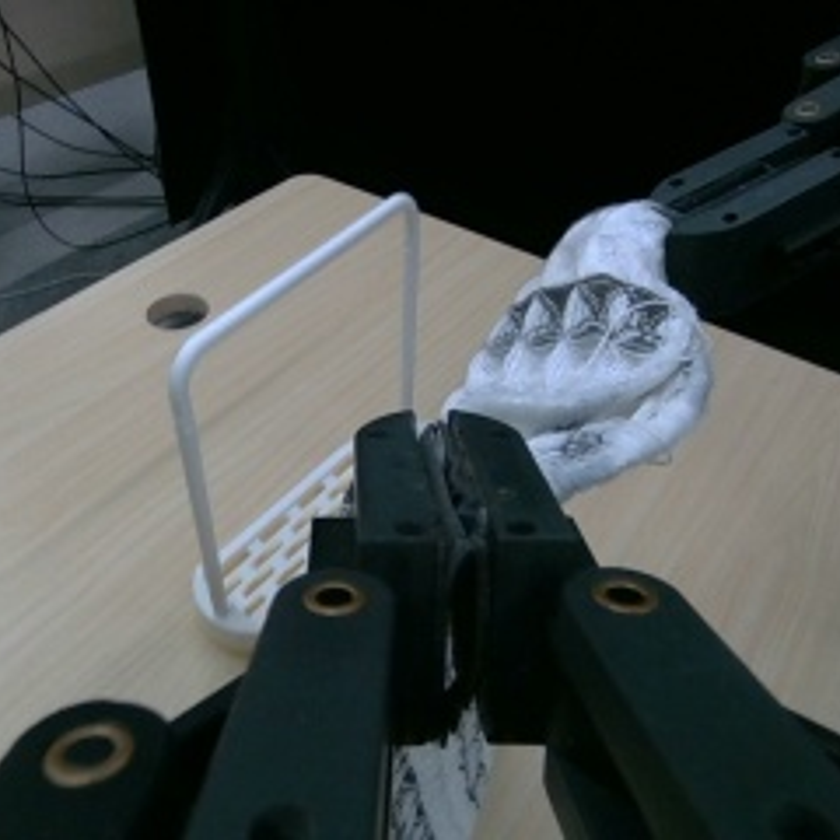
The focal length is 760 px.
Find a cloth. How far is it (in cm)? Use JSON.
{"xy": [589, 369], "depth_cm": 14.4}
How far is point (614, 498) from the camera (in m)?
0.470
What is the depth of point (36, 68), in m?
1.623
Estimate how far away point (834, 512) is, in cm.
46.4
